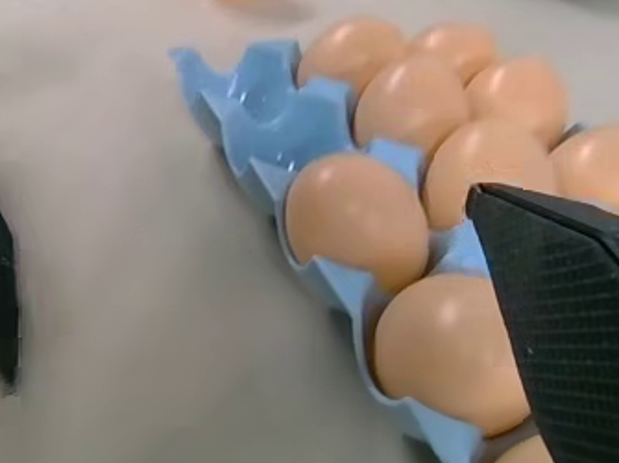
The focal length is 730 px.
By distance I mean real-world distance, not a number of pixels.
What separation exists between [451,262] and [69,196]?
136 mm

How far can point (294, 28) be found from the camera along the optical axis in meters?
0.425

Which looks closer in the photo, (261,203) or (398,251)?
(398,251)

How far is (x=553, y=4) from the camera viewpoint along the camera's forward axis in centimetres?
55.4

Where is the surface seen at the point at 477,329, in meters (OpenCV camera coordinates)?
(0.042, 0.025, 0.202)

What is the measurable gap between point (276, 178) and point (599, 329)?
0.179 metres

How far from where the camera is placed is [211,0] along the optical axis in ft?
1.413

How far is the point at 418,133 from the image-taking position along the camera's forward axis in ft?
0.910

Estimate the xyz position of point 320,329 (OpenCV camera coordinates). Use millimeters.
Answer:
(3, 31, 246)

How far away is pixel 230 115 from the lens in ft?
0.913

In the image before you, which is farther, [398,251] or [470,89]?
[470,89]

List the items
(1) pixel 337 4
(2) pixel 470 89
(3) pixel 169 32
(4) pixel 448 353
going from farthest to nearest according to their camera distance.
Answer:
(1) pixel 337 4
(3) pixel 169 32
(2) pixel 470 89
(4) pixel 448 353

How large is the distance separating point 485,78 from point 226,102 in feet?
0.371

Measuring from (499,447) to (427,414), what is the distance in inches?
0.71

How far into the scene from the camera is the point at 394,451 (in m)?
0.217

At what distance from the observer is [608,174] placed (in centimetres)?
28.1

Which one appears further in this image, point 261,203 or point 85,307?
point 261,203

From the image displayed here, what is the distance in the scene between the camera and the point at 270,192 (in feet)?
0.818

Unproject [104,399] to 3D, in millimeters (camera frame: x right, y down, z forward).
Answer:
(-57, 47, 203)

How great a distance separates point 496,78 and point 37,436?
22.9 centimetres

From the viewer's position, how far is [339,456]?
0.210 metres

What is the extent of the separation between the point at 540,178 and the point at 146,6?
0.247m

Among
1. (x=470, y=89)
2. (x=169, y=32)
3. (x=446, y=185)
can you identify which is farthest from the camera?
(x=169, y=32)
